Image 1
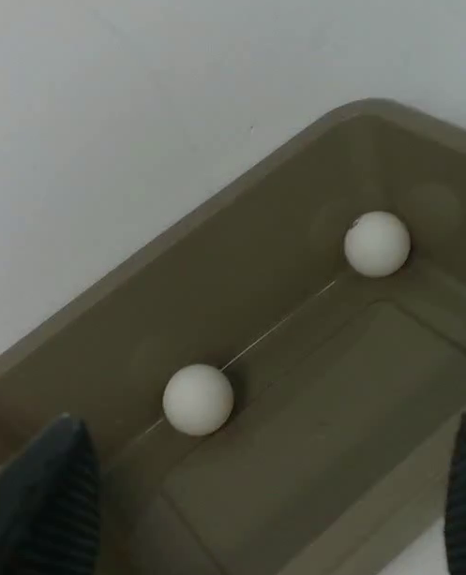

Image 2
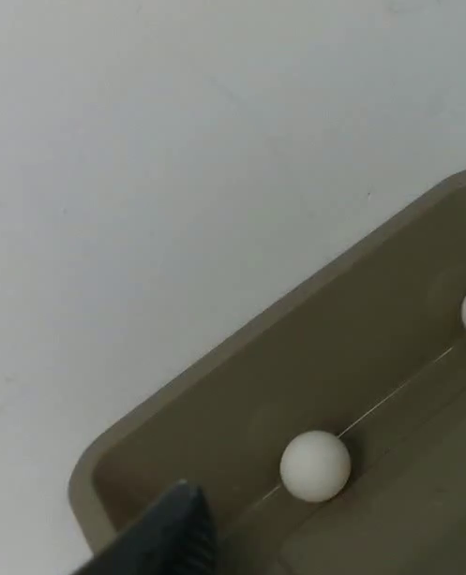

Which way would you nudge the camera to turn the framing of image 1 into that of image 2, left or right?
Left
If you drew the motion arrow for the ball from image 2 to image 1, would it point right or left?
Left
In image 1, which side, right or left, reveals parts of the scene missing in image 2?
Right
